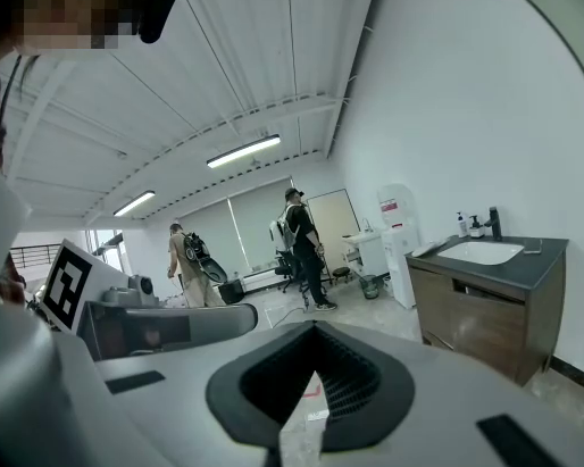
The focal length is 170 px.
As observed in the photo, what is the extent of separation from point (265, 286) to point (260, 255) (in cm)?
85.4

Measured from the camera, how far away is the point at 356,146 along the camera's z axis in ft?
7.734

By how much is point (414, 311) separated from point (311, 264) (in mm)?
1351

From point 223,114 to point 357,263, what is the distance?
290.5 centimetres

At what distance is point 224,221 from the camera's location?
4341mm

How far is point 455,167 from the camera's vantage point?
31.53 inches

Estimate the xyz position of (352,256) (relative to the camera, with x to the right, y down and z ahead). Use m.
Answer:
(0.886, 0.332, 2.385)

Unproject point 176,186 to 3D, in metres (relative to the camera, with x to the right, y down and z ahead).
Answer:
(-2.683, -1.082, 3.627)

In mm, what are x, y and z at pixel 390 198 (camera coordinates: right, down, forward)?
(981, -368, 1543)

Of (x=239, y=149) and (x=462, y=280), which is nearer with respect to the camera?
(x=462, y=280)

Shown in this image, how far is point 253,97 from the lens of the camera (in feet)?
6.258

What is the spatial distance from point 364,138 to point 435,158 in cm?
129.5

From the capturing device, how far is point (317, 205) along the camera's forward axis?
12.425ft

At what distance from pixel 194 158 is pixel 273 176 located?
180.0 cm

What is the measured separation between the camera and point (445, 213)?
3.303 ft

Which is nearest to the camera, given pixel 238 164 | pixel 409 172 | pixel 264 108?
pixel 409 172

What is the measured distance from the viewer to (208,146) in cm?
240.5

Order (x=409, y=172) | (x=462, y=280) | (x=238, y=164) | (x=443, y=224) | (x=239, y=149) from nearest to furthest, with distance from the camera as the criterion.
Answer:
(x=462, y=280) → (x=443, y=224) → (x=409, y=172) → (x=239, y=149) → (x=238, y=164)

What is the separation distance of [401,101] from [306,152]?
118.53 inches

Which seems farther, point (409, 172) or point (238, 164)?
point (238, 164)

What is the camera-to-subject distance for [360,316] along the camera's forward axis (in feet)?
5.738

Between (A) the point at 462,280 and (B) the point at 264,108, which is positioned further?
(B) the point at 264,108

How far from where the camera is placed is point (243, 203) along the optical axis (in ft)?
14.007
